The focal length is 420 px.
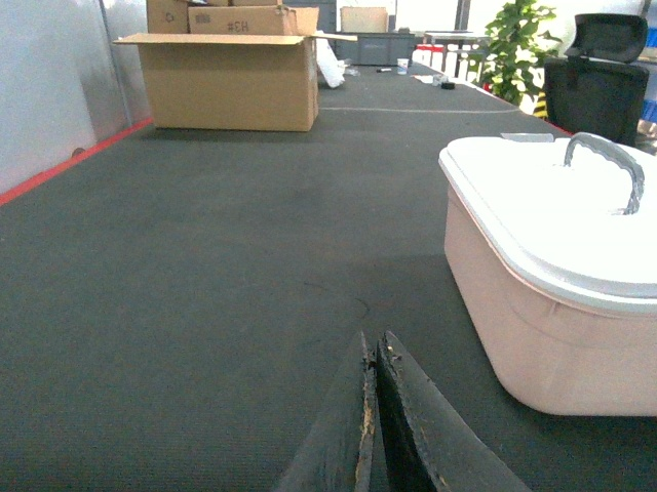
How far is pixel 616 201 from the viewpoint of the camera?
34.5 centimetres

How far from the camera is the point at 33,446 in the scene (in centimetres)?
32.1

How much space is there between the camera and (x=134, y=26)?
123.9 centimetres

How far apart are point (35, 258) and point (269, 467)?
462 millimetres

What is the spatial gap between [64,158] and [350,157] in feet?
2.137

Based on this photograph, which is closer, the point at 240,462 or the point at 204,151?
the point at 240,462

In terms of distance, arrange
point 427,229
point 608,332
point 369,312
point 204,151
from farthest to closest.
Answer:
point 204,151
point 427,229
point 369,312
point 608,332

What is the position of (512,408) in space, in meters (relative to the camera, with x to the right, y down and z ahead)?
(0.151, 0.130, 0.350)

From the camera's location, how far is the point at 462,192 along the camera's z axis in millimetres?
392

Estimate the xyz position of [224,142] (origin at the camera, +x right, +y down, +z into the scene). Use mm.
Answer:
(-284, -292, 1063)

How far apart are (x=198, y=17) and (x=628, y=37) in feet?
4.557

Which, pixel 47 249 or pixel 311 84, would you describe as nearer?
pixel 47 249

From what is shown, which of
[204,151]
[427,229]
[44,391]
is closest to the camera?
[44,391]

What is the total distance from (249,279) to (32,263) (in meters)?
0.296

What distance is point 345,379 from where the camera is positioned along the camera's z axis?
0.270 feet

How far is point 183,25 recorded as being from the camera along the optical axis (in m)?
1.077

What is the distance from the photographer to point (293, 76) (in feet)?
3.546

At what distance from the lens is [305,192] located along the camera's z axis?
0.781m

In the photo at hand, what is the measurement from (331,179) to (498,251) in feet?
1.869

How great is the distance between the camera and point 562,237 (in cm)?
28.4

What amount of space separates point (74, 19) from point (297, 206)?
0.763 meters

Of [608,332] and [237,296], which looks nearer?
[608,332]

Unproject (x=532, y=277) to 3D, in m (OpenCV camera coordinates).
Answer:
(0.126, 0.013, 0.264)
